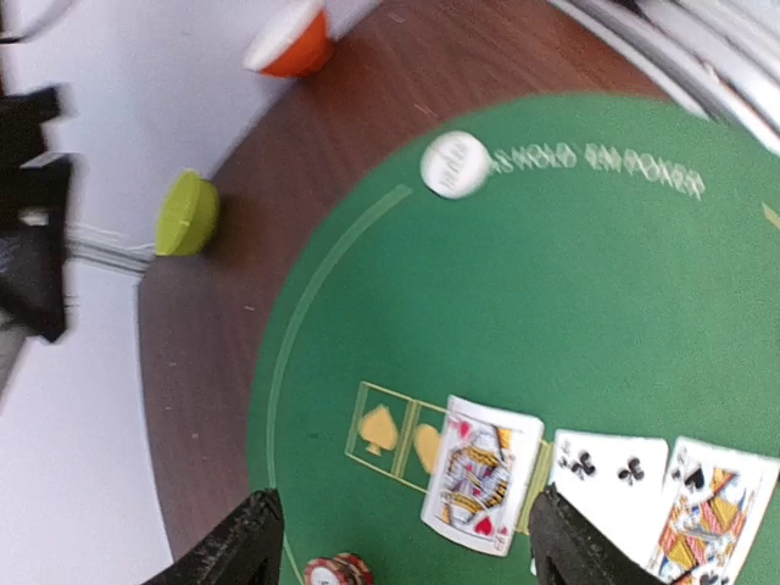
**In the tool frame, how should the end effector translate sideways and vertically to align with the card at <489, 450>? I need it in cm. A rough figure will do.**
Move the gripper 5 cm to the right and 8 cm down.

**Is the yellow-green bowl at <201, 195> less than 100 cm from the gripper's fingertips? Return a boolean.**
True

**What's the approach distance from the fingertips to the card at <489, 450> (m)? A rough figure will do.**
0.10 m in the pointing direction.

